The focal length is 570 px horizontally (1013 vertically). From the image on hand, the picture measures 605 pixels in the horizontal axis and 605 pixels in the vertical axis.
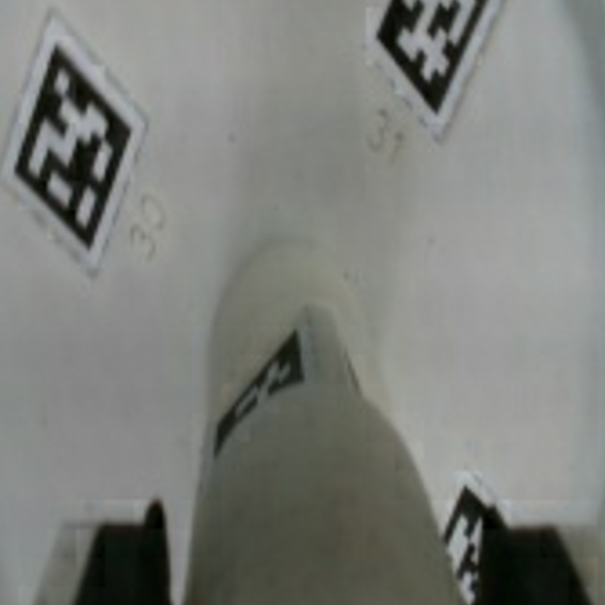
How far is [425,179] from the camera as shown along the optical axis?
0.146 meters

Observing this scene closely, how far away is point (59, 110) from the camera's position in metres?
0.132

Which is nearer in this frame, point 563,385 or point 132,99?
point 132,99

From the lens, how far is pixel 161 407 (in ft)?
0.489

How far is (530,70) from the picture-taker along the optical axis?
14.4 cm

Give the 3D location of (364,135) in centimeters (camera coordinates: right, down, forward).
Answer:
(1.5, -2.3, 14.2)

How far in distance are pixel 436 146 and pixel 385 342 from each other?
3.2 centimetres

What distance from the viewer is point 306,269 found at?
143 mm

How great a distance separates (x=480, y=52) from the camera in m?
0.142

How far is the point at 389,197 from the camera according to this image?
0.479 feet

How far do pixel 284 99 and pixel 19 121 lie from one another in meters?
0.062

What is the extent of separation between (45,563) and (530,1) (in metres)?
0.148

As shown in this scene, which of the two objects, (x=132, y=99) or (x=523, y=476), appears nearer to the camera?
(x=132, y=99)

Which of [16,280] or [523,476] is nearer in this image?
[16,280]

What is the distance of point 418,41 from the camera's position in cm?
14.0

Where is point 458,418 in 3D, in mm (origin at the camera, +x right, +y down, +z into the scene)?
(43, 18, 160)

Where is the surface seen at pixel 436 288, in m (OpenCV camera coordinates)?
(0.035, -0.002, 0.152)

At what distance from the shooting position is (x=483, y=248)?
152 millimetres

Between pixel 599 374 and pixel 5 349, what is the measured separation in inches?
6.20

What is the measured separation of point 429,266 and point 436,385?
2.0cm

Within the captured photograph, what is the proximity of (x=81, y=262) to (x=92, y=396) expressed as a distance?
0.066 feet
